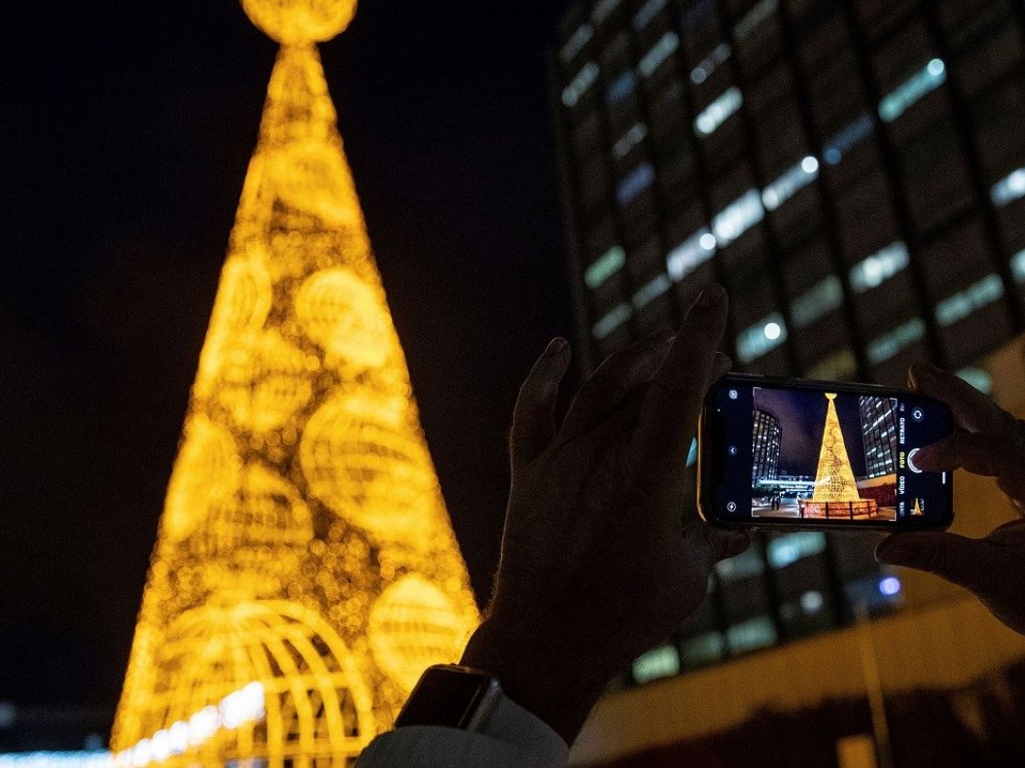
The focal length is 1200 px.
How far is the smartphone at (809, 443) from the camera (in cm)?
71.2
